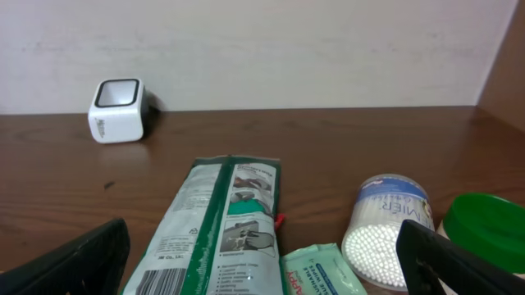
In the gripper's forward direction, the gap from the tips to the packet near column 320, row 274 measures 100 millimetres.
Pointing the fingers straight at the packet near column 320, row 274 calls for a shift of 54 millimetres to the right and 136 millimetres down.
